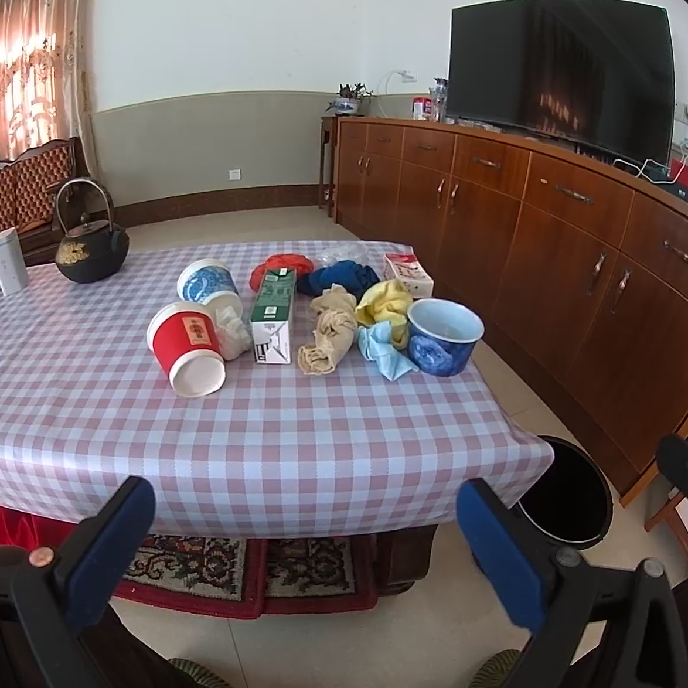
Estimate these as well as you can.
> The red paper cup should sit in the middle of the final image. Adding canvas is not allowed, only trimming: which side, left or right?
right
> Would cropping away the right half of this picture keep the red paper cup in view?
yes
